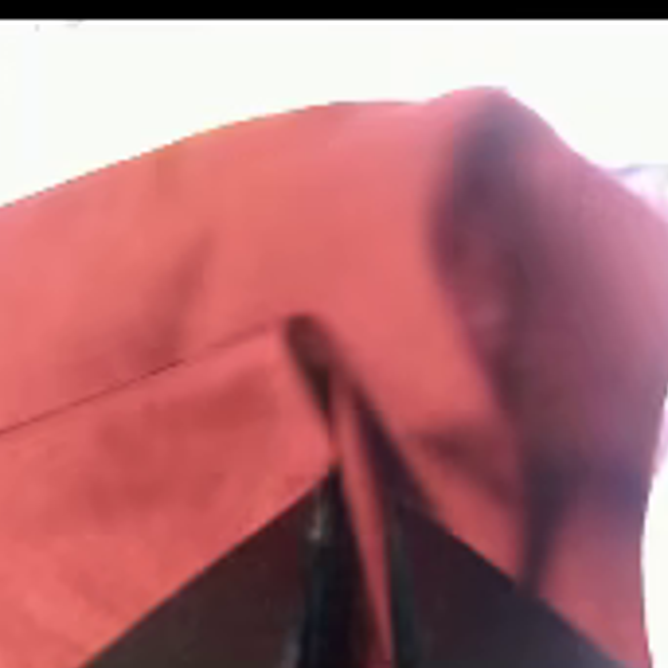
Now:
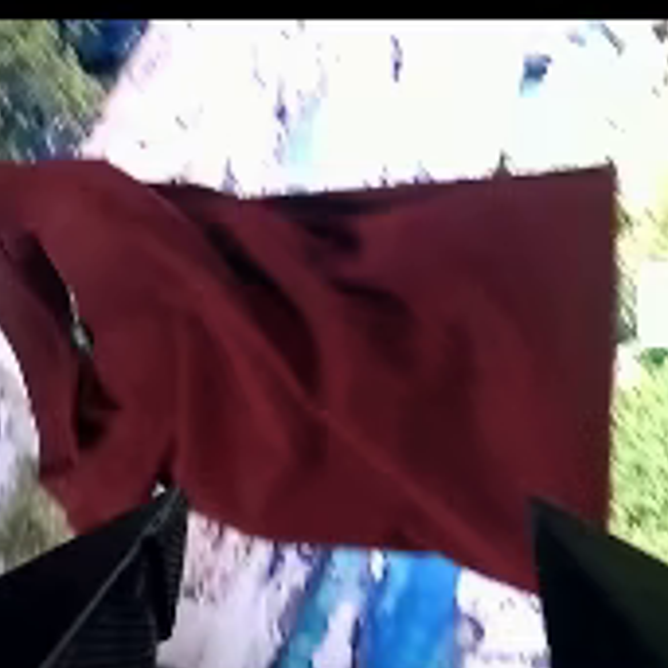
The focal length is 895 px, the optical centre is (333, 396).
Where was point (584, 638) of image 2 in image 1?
on the gripper
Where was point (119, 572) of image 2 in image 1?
on the gripper
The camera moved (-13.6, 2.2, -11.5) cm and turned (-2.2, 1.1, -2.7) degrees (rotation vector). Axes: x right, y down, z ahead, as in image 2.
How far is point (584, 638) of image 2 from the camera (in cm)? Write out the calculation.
Match in image 1: it moves with the camera, so can't triangulate
Estimated depth ≈ 13.8 cm
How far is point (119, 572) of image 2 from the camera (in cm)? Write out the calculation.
Match in image 1: it moves with the camera, so can't triangulate
Estimated depth ≈ 13.0 cm
